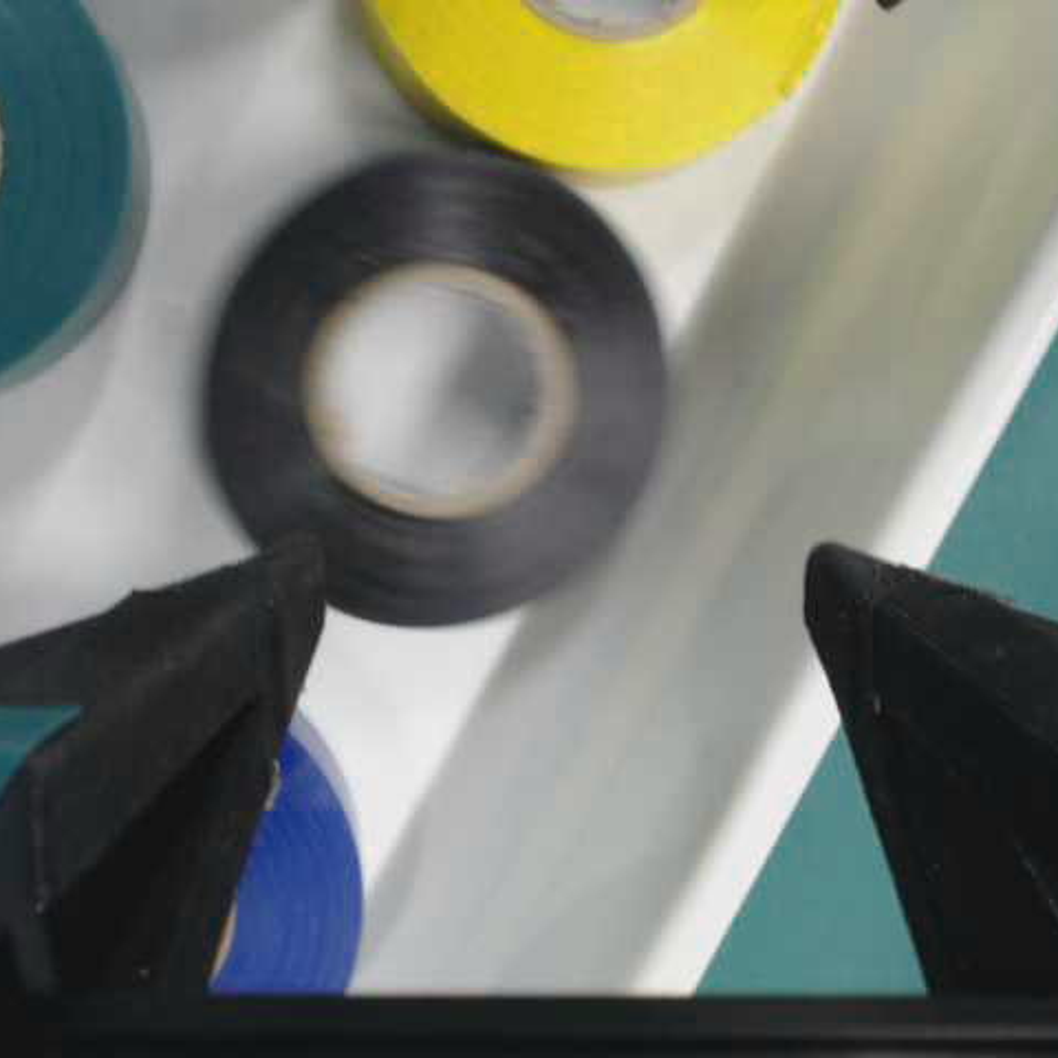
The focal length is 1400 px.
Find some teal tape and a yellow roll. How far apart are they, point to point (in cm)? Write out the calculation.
Teal tape: pixel (34, 276), depth ≈ 19.6 cm
Yellow roll: pixel (567, 98), depth ≈ 20.5 cm
Difference in the image plane ≈ 8.0 cm
Depth difference = 20.5 − 19.6 = 0.9 cm
Straight-line distance = √(difference in the image plane² + depth difference²) = √(8.0² + 0.9²) = 8.1 cm
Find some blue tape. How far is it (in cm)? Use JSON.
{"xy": [303, 887], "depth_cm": 20.9}
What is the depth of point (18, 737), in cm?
9.9
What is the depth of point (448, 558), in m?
0.206
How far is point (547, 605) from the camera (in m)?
0.232
